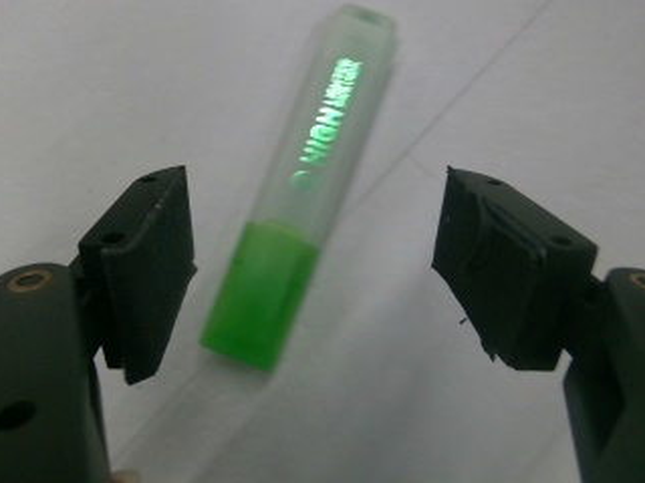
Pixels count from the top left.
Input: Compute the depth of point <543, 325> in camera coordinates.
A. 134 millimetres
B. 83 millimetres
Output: B
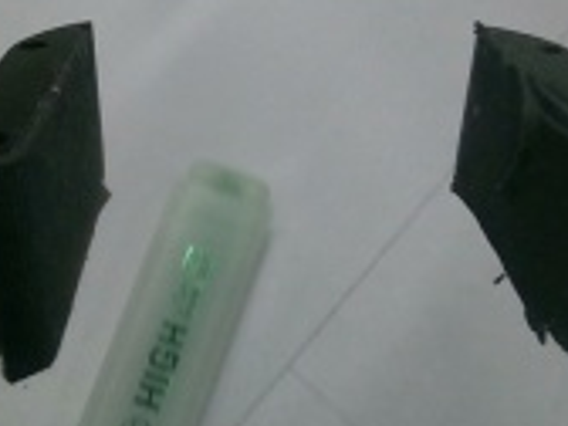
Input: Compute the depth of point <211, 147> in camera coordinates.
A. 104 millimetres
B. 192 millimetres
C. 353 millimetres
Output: B
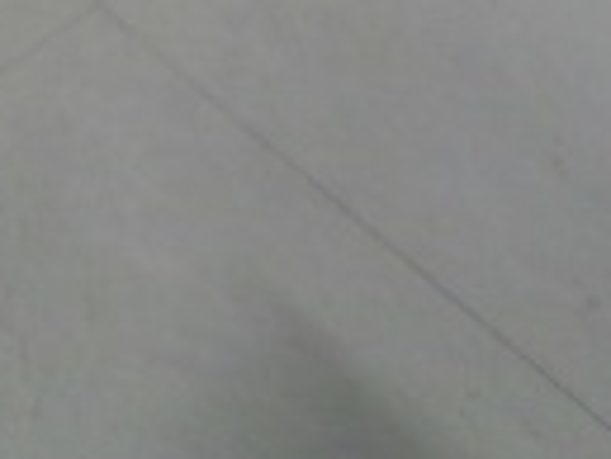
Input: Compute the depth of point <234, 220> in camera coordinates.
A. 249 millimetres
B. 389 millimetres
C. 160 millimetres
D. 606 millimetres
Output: C
